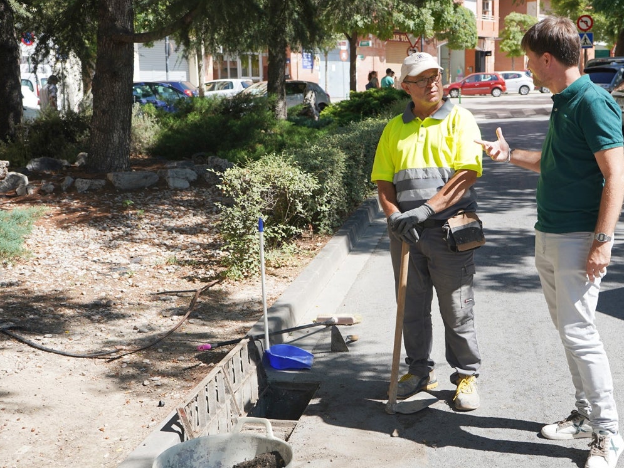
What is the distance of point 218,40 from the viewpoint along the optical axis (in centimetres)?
1174

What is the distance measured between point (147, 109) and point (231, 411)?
12.8m

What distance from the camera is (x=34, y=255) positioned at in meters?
8.03

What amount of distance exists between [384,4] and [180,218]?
22.9ft

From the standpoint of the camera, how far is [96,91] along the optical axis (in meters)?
12.0

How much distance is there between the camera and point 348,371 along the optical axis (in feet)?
16.7

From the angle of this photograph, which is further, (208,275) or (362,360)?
(208,275)

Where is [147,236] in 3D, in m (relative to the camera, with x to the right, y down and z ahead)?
(-1.90, 0.03, 8.94)

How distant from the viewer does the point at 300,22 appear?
12931 mm

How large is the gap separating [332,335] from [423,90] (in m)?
2.09

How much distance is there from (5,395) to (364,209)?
6249mm

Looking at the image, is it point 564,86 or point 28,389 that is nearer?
point 564,86

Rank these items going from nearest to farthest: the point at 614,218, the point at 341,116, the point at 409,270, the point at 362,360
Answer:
the point at 614,218 < the point at 409,270 < the point at 362,360 < the point at 341,116

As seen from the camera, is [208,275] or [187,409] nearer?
[187,409]

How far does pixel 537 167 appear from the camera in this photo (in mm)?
3951

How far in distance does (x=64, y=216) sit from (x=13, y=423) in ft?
19.8

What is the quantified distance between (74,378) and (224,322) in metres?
1.40

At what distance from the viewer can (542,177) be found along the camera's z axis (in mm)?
3738

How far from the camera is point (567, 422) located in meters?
3.95

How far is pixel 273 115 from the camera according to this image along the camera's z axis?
15561 mm

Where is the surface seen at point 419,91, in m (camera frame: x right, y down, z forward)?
(0.57, -0.76, 4.11)

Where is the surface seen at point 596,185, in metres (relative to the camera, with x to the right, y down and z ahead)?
(1.31, -0.22, 3.53)

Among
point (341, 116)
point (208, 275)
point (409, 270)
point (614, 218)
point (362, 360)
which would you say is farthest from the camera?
point (341, 116)
